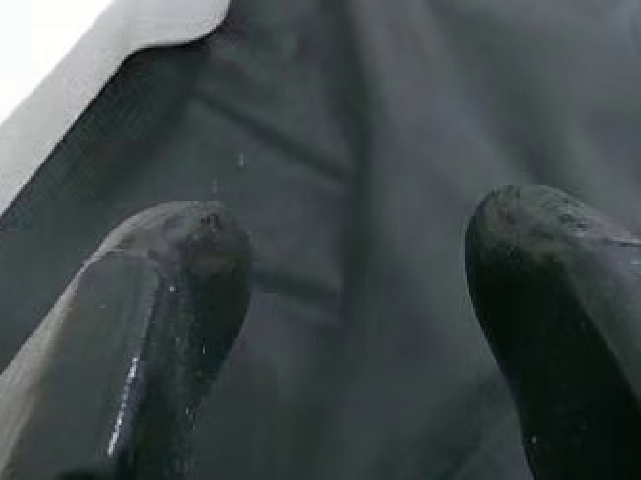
Could you figure out which of the spot at (134, 71) and the spot at (523, 217) is farther away?
the spot at (134, 71)

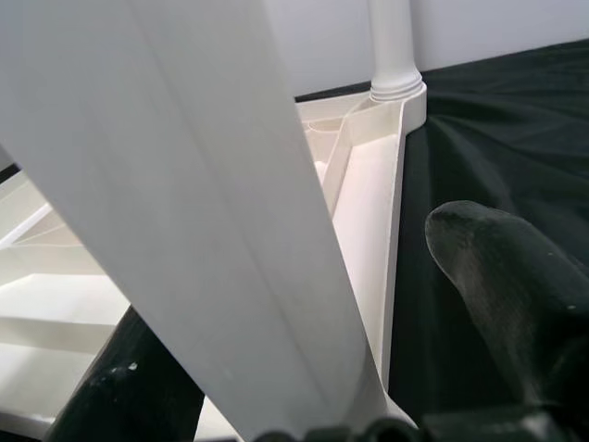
Could you figure out which of the spot at (86, 210) and the spot at (408, 174) is farther away?
the spot at (408, 174)

